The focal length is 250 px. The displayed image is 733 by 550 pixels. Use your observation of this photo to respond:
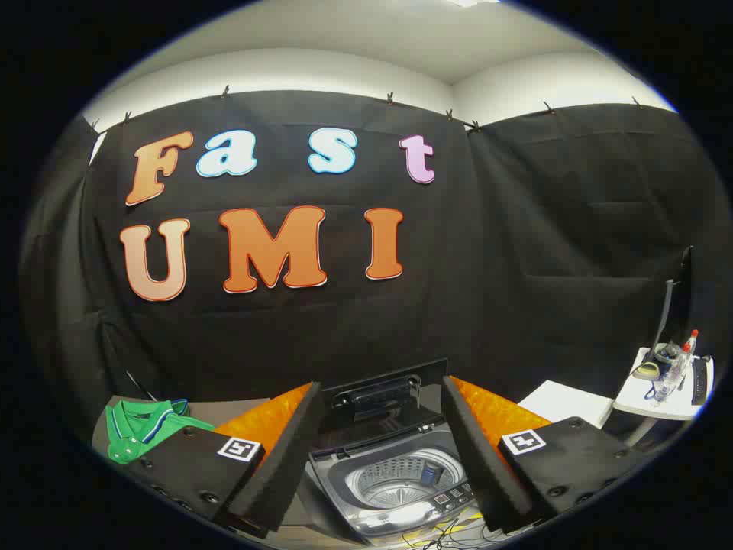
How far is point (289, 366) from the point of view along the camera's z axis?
0.90m

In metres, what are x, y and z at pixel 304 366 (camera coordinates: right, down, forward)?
(-0.260, 0.427, 0.924)

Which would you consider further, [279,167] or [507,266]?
[507,266]

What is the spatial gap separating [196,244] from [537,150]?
1812 mm

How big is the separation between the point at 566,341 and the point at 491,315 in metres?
0.50

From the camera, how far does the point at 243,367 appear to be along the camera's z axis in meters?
0.83

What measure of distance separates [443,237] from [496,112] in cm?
128.5

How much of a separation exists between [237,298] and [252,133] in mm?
750

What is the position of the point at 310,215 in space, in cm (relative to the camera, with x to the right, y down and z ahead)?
(-21.4, -25.6, 89.1)

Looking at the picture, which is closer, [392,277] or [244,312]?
[244,312]

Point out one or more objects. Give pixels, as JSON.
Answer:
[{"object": "small white table", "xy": [663, 401]}, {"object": "top-loading washing machine", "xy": [394, 490]}, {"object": "green polo shirt", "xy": [140, 430]}]

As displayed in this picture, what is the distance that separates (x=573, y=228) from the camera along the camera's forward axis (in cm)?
93.9

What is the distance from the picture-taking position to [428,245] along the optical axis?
1177 millimetres

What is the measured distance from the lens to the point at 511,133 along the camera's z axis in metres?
1.13

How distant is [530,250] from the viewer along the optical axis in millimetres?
1142

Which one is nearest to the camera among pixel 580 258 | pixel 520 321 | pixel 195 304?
pixel 195 304

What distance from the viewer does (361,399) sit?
1.659 feet

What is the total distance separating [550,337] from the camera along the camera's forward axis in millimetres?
1026
